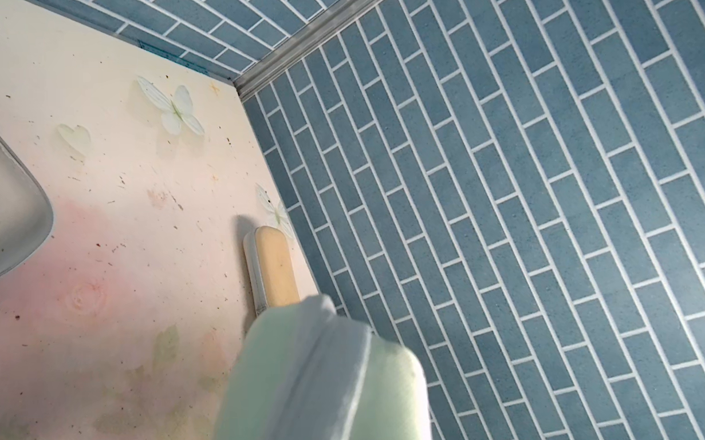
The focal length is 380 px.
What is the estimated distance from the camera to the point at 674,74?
0.605 meters

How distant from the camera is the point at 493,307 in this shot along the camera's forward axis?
0.703 meters

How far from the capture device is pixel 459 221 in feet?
2.307

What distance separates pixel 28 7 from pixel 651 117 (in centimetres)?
80.9

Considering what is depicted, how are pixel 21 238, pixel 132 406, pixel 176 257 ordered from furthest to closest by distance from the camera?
pixel 176 257 → pixel 132 406 → pixel 21 238

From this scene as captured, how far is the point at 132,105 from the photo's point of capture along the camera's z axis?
17.55 inches

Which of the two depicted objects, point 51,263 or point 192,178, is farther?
point 192,178

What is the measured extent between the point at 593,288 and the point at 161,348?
63.7 cm

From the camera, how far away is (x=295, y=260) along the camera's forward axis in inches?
26.82

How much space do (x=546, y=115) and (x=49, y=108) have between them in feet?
2.209

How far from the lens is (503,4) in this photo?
25.60 inches

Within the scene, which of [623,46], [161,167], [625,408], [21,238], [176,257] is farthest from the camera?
[625,408]

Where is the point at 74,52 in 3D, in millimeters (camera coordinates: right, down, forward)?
(-312, -175, 395)

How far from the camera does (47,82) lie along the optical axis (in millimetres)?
349

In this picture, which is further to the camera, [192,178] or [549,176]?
[549,176]

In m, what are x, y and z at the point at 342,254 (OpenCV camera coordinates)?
(-0.028, 0.066, 0.768)

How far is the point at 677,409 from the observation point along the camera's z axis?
64.8cm

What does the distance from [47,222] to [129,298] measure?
0.099 m

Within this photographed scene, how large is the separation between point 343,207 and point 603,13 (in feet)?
1.614

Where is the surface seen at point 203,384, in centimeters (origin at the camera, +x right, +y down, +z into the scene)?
(-15.9, 16.2, 39.0)

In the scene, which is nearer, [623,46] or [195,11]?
[195,11]

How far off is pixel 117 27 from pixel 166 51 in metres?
0.096

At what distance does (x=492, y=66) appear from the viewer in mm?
663
